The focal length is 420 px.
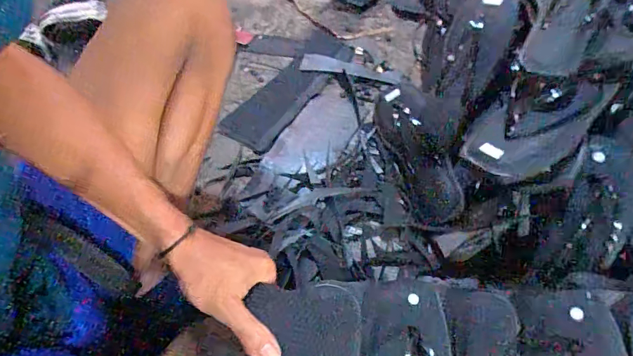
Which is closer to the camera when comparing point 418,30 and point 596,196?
point 596,196

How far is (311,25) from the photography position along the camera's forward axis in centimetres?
84.0

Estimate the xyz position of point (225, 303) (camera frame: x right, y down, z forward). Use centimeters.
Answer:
(-7.5, 10.3, 34.4)

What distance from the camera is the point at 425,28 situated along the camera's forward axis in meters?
0.76

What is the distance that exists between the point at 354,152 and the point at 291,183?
4.71 inches

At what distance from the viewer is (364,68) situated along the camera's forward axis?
0.76 m

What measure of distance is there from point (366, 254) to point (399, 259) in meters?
0.04

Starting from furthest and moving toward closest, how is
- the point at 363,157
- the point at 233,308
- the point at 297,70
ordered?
the point at 297,70 → the point at 363,157 → the point at 233,308

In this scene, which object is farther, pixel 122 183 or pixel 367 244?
pixel 367 244

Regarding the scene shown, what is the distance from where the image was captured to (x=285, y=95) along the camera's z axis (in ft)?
2.45

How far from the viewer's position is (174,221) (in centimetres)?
35.9

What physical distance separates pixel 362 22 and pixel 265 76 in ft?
0.74

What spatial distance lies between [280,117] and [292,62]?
0.14m

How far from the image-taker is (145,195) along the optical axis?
13.96 inches

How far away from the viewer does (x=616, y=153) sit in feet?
1.63

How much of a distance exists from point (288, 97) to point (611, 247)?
1.701 feet

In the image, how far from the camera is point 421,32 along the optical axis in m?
0.77

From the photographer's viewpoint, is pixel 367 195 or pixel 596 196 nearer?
pixel 596 196

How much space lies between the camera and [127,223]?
359 mm

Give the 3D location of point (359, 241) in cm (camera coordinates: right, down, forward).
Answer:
(6.0, 8.8, 58.0)

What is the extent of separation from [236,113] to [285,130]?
0.333ft

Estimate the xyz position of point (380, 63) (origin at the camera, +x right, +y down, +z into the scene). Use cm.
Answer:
(11.7, -21.2, 77.0)

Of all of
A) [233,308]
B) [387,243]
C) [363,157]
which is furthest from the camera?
[363,157]
